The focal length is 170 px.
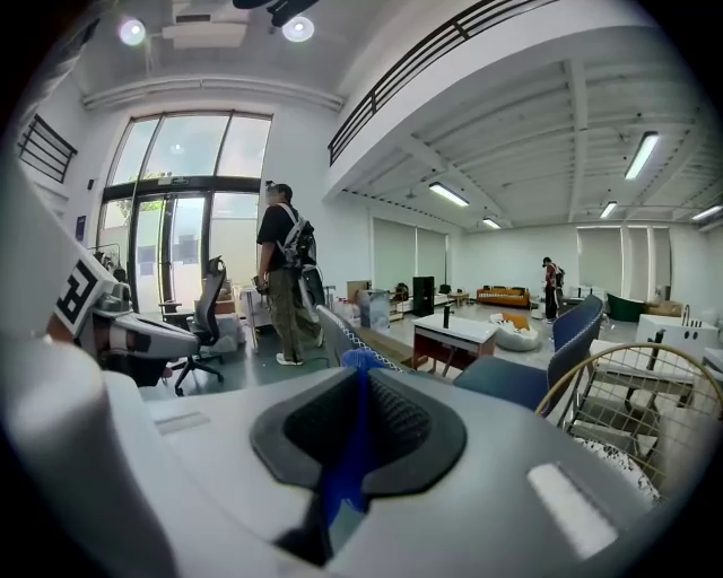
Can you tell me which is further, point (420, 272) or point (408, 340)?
point (420, 272)

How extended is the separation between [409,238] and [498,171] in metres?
2.811

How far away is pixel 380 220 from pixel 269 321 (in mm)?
3263

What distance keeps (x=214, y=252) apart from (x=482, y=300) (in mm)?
7296

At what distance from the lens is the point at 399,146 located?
65.19 inches

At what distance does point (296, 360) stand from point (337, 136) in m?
3.847

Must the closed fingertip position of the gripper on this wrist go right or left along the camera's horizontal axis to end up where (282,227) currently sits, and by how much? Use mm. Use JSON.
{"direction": "left", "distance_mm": 672}

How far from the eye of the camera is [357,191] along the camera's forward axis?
3296mm

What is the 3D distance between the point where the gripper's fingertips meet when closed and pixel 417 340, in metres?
1.442

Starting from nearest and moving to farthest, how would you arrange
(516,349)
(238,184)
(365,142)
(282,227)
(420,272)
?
(282,227) → (365,142) → (516,349) → (238,184) → (420,272)

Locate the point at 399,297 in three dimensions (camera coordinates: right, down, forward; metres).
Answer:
(0.846, 0.279, 4.266)

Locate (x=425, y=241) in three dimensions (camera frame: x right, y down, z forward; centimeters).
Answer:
(182.7, -140.0, 501.2)

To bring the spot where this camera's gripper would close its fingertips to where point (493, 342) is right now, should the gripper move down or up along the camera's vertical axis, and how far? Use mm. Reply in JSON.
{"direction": "down", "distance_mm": 380}

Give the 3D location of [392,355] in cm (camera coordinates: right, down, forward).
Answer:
(31.8, 82.0, 194.7)

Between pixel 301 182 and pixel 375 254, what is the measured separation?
222.4 cm

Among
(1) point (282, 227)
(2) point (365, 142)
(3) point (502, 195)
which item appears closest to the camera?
(1) point (282, 227)

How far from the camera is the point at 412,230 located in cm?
470.7

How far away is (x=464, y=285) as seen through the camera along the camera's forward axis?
556.7 cm

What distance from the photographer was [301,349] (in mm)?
1587

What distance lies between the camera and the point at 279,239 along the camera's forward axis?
4.237 ft

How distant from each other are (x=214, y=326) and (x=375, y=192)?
3.536m

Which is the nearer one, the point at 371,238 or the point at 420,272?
the point at 371,238

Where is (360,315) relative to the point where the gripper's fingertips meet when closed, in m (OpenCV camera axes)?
(-0.094, 0.546, 3.373)

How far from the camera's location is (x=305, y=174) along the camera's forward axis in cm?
284.1

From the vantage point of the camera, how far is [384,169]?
8.131ft

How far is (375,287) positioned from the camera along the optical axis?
13.285 feet

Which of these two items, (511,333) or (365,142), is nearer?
(365,142)
